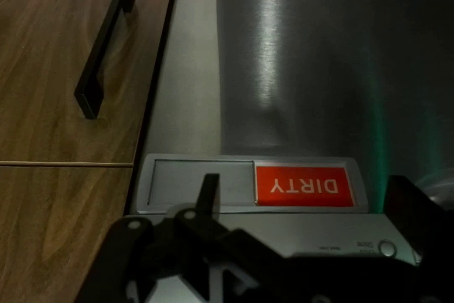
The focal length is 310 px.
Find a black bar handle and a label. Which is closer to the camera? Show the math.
Black bar handle: at (89, 91), depth ≈ 28.6 cm
Label: at (291, 186), depth ≈ 24.5 cm
Depths: 24.5 < 28.6
Closer: label
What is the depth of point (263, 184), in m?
0.244
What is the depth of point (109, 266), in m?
0.087
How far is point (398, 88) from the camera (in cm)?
32.5
